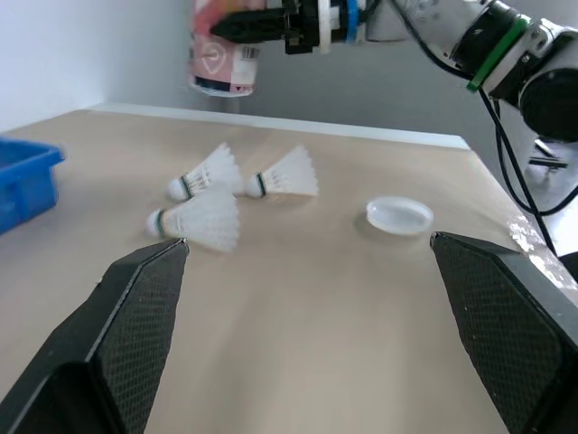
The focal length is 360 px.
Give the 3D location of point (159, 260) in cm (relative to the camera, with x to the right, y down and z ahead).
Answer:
(-3.1, 1.0, 8.2)

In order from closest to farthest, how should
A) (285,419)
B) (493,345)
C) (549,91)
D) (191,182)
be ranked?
1. (493,345)
2. (285,419)
3. (549,91)
4. (191,182)

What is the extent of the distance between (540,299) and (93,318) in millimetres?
79

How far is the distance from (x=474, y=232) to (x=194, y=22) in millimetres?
378

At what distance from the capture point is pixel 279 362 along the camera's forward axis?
0.214 m

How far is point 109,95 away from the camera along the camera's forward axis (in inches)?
32.37

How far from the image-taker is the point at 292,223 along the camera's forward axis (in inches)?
14.28

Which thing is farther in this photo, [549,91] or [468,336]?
[549,91]

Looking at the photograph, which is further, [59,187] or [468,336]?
[59,187]

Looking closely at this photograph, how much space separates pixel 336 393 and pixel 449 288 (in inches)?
5.08

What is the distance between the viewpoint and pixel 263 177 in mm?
420

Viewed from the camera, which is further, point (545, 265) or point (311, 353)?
point (545, 265)

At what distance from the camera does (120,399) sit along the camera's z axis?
0.061 meters

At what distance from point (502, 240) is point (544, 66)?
159mm

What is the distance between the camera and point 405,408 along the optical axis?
0.618ft

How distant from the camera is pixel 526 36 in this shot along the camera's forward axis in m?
0.302

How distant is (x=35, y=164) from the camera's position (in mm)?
337

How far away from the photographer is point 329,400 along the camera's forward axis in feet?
0.628

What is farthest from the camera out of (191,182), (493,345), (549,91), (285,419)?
(191,182)

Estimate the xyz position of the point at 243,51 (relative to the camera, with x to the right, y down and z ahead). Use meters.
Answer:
(-0.054, -0.187, 0.400)

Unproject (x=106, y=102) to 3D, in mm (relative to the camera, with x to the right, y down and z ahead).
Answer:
(-433, -265, 820)

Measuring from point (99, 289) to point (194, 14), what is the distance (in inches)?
15.72

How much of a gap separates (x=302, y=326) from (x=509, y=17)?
0.317m
